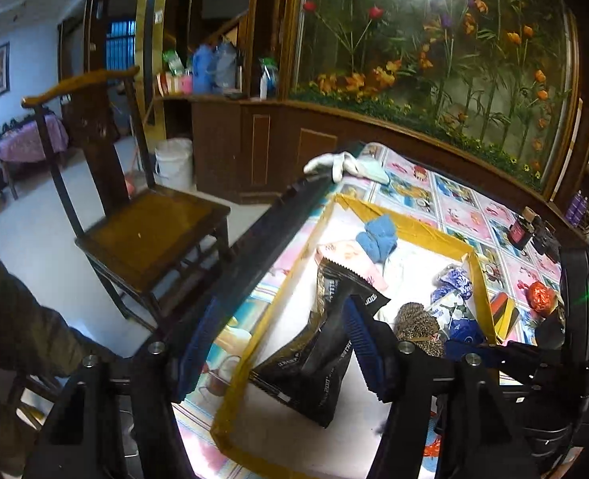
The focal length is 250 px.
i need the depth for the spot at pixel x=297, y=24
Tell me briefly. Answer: It's about 1014 mm away.
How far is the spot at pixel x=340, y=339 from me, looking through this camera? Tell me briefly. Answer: Roughly 174 mm.
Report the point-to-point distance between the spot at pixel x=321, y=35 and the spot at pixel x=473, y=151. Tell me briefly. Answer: It comes to 1090 mm.
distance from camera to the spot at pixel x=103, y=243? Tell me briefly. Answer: It's 633 mm away.
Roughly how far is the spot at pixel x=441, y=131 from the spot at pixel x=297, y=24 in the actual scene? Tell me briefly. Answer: 1031 mm or so.
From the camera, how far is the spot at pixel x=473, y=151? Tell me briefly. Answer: 1055 mm from the camera.
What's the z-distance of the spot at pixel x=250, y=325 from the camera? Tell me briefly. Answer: It's 218 mm away.
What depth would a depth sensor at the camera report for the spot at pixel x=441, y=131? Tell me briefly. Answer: Depth: 1103 mm.
